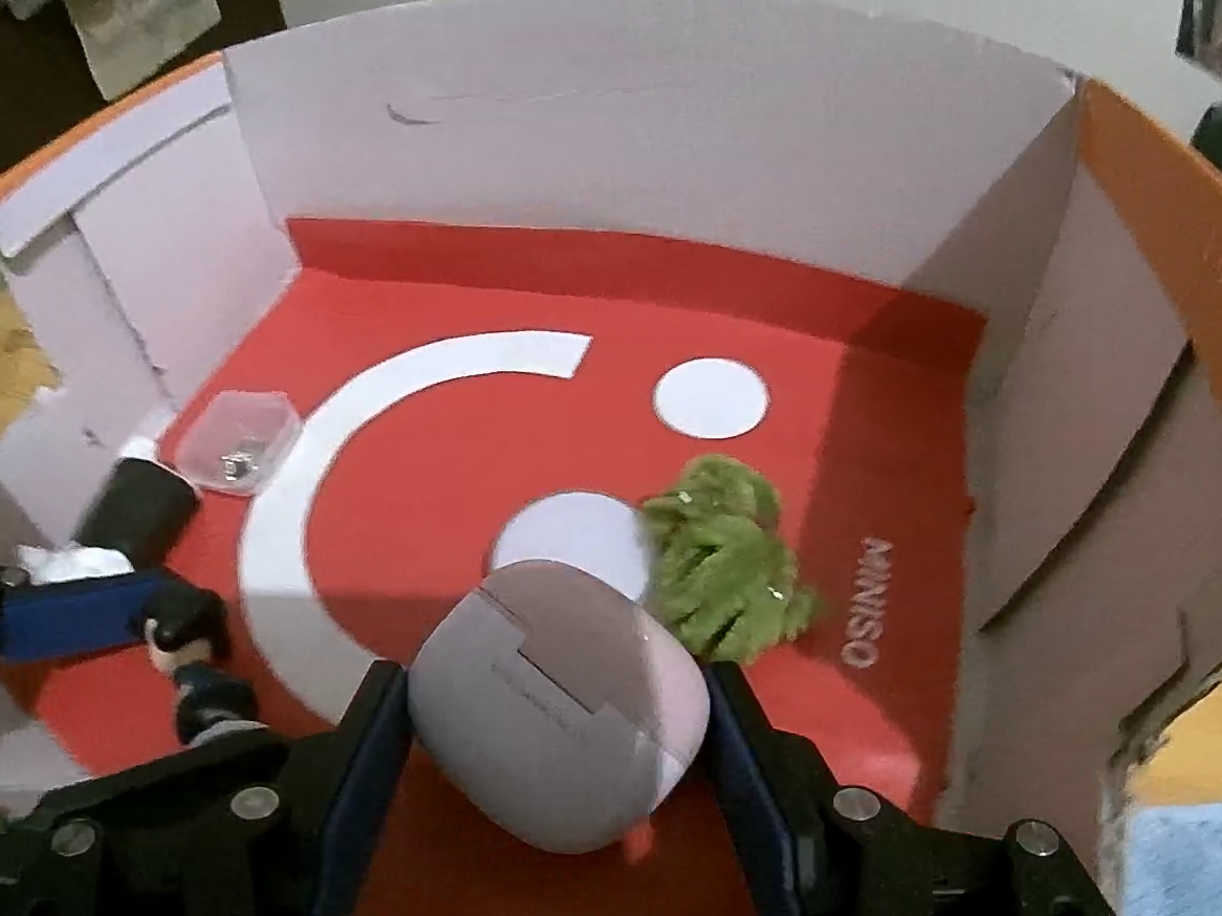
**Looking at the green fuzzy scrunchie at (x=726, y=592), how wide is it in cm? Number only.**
2.7

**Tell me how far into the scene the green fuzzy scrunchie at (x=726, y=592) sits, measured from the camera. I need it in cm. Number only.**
11.9

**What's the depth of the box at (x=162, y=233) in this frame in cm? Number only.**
18.5

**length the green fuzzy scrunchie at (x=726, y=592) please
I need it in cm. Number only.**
4.1

